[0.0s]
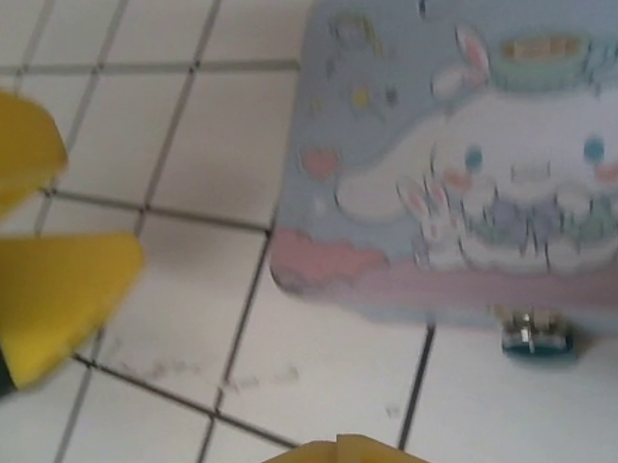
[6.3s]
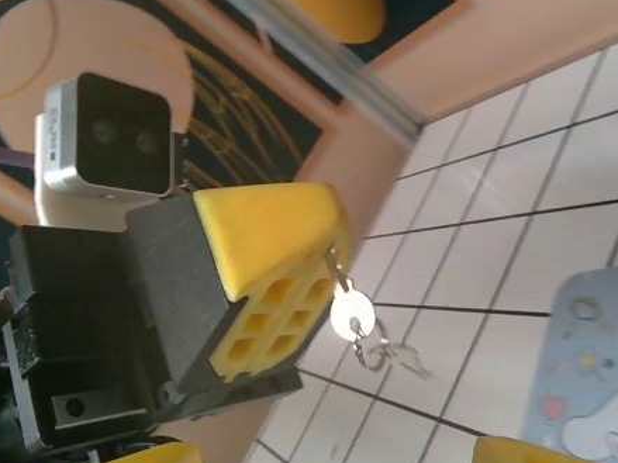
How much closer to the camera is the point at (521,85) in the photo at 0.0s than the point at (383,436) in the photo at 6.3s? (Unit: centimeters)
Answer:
30.2
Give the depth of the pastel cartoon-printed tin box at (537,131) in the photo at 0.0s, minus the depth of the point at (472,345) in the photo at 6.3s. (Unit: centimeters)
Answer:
-28.5
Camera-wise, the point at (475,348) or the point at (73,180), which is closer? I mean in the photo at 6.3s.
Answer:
point at (73,180)
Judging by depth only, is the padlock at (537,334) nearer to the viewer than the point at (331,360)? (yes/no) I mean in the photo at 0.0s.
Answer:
yes
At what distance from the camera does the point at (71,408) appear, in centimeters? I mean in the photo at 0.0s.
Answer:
33.0
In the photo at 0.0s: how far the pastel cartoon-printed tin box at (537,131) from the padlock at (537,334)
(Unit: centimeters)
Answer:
6.7
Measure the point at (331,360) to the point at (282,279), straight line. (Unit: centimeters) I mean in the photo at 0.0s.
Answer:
7.8
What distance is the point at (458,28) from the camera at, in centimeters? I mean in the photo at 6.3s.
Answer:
68.5
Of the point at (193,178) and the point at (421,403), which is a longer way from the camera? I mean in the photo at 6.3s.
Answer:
point at (193,178)
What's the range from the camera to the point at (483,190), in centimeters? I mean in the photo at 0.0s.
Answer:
17.2
